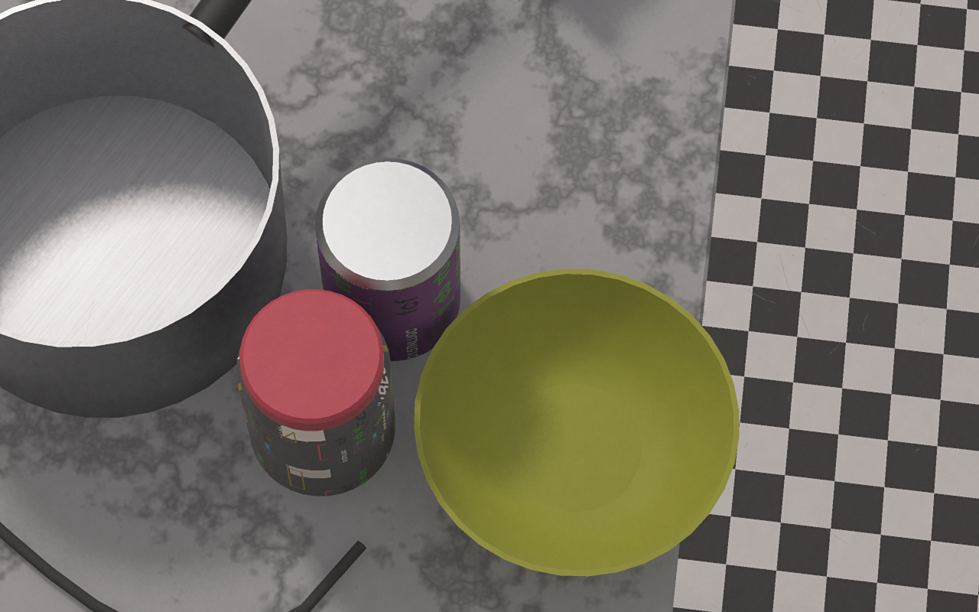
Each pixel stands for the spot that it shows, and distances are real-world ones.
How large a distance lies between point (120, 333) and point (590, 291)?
25.7cm

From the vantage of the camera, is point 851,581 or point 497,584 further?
point 851,581

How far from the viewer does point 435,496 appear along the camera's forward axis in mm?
1409

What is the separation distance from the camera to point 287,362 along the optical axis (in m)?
1.365

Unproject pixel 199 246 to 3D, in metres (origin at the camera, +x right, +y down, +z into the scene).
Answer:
(-0.160, -0.033, 1.509)

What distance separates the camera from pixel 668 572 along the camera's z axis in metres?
1.446

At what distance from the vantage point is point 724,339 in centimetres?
238.6

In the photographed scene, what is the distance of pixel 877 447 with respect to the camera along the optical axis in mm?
2350

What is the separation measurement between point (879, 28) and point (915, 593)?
532 mm

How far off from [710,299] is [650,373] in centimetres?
93.5

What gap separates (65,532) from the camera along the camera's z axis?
1.452 m

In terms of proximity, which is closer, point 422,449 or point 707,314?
point 422,449

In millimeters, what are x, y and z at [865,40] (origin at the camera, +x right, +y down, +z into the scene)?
(342, -242, 2495)

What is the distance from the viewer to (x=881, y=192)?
8.003 feet

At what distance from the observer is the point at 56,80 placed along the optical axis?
1515mm

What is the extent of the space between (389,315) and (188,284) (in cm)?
13.9
